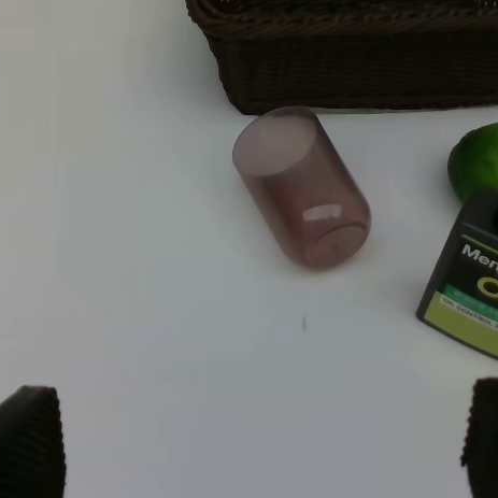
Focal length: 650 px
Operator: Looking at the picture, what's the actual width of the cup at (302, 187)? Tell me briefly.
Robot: 63 millimetres or so.
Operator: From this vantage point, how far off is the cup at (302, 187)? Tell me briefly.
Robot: About 409 millimetres from the camera.
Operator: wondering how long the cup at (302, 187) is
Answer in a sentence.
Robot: It measures roughly 112 millimetres.
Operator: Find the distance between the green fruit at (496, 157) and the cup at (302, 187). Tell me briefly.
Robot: Just about 138 millimetres.
